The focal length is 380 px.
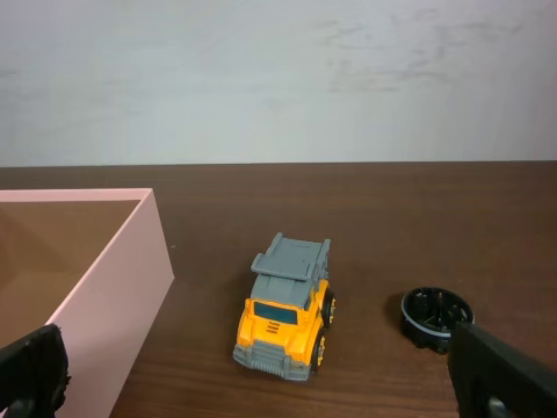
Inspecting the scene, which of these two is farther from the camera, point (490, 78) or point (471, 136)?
point (471, 136)

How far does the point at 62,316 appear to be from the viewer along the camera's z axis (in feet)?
0.65

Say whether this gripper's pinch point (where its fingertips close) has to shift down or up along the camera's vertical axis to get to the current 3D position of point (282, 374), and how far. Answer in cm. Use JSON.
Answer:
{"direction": "down", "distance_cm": 7.9}

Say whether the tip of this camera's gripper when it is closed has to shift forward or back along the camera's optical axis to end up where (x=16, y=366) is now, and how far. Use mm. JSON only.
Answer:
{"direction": "back", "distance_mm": 23}

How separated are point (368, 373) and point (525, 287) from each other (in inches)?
7.04

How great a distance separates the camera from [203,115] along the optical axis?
61.8cm

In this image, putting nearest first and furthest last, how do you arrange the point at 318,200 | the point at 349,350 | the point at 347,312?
the point at 349,350 < the point at 347,312 < the point at 318,200

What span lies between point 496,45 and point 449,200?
24.0cm

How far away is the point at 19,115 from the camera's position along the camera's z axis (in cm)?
63.6

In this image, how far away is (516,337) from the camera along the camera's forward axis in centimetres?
30.6

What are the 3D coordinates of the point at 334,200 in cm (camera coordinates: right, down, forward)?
(7.4, -1.2, 51.3)

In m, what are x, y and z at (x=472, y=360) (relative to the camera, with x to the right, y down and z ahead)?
(0.044, 0.034, 0.089)

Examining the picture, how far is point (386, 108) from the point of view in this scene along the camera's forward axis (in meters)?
0.60

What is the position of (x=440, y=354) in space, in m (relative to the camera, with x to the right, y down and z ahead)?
(0.122, 0.110, 0.295)

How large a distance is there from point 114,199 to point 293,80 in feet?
1.17

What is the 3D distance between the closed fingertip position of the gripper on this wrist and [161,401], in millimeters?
212

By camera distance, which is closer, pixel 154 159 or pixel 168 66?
pixel 168 66

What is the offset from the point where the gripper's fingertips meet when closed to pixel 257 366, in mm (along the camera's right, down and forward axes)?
(-7, 77, 171)

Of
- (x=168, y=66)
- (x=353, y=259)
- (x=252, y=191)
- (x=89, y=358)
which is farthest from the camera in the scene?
(x=168, y=66)

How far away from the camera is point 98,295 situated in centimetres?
23.7

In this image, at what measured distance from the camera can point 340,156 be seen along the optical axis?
63.8 centimetres

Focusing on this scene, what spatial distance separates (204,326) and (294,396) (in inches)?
3.90

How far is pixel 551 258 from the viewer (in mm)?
389

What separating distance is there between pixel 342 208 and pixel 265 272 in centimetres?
23.3

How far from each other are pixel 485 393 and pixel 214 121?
58.9 centimetres

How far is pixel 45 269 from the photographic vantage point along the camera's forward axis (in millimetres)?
386

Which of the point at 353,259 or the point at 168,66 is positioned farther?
the point at 168,66
